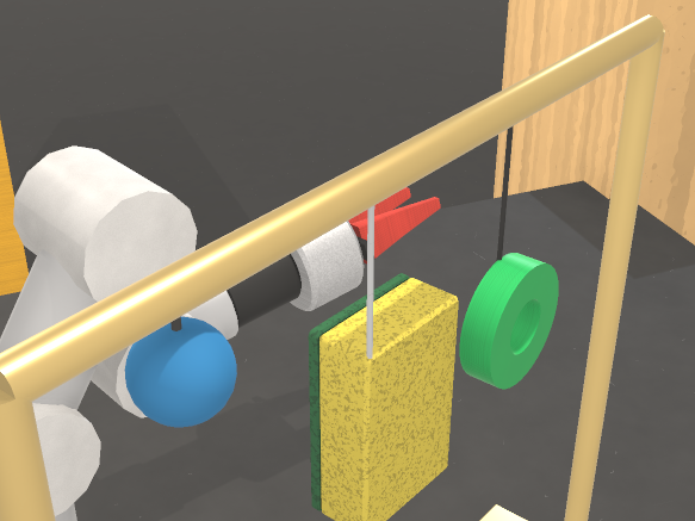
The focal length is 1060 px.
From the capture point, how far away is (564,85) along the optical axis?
1.746 ft

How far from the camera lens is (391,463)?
1.748 ft

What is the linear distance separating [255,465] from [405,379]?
1.523 feet

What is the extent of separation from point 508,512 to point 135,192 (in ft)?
1.43

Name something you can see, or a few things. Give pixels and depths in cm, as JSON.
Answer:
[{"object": "sponge", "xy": [380, 402], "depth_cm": 50.4}, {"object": "ball", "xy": [181, 373], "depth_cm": 36.7}]

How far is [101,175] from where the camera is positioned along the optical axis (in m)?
0.65

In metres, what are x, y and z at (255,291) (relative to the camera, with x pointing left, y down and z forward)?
(0.067, 0.023, 0.782)

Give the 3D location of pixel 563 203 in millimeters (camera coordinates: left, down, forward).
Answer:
(-284, -75, 1388)

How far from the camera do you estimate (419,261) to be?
1.26m

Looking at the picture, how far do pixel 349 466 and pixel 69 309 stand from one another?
0.22 meters

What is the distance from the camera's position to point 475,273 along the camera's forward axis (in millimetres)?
1234

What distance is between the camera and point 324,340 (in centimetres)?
49.8

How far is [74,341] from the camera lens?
33.1 cm

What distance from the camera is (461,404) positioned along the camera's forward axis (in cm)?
102.2
